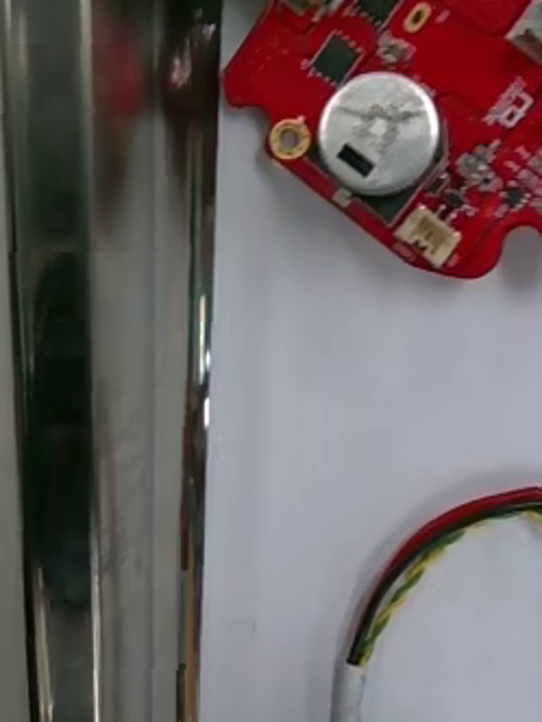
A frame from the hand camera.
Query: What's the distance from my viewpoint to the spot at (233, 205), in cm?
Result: Roughly 14.3 centimetres.
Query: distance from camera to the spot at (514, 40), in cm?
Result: Its depth is about 12.6 centimetres.
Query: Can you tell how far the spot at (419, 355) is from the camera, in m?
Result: It's 0.148 metres away.
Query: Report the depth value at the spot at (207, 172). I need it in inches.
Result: 5.6 inches, roughly.
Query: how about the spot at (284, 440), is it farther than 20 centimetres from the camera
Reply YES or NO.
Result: NO
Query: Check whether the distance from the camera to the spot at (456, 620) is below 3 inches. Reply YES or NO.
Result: NO
